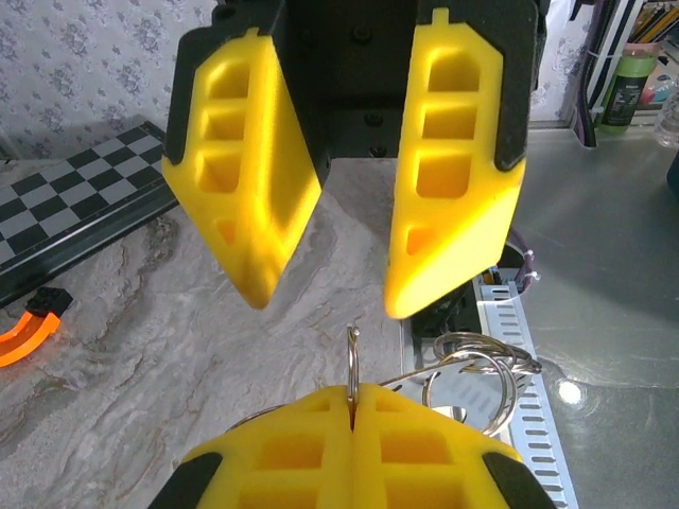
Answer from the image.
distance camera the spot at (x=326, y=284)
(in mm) 480
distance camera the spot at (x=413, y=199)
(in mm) 85
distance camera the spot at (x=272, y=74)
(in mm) 102
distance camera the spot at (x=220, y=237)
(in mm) 94
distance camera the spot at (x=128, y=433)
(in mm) 378
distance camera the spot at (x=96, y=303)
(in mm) 482
